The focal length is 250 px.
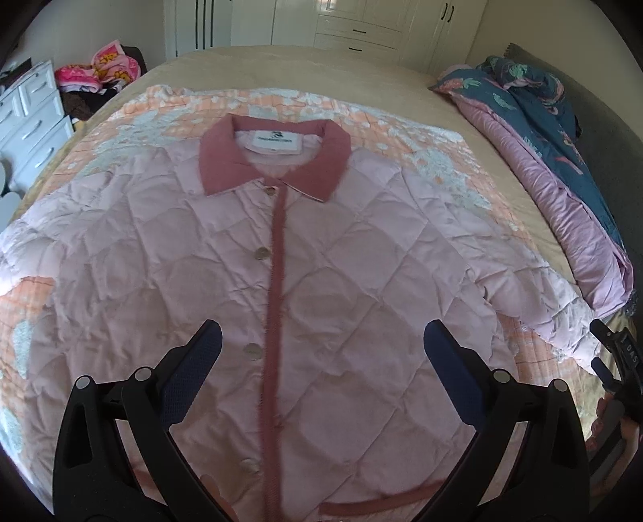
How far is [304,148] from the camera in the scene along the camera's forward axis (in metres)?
0.365

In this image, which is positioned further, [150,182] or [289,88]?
[289,88]

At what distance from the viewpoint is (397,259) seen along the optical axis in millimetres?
258

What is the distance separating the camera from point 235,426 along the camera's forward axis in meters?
0.150

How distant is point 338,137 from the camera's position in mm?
360

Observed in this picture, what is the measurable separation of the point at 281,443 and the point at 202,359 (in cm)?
12.1

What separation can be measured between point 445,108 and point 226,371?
1101 millimetres

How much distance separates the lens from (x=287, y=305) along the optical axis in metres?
0.221

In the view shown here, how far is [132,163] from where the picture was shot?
28.6cm

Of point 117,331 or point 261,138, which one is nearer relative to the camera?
point 117,331

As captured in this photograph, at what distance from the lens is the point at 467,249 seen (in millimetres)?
268

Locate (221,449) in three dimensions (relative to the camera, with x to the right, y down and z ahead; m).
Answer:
(-0.077, 0.148, 0.135)

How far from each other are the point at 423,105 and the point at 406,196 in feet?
2.201

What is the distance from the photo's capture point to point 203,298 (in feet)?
0.689

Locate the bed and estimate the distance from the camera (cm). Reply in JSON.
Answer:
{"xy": [281, 68], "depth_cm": 72.7}

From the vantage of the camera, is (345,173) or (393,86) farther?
(393,86)

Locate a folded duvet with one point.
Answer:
[563, 160]

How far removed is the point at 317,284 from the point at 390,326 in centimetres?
8.1

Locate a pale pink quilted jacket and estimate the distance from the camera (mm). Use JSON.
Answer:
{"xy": [225, 257], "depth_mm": 239}

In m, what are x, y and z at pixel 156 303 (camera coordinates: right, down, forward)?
(-0.156, 0.045, 0.195)
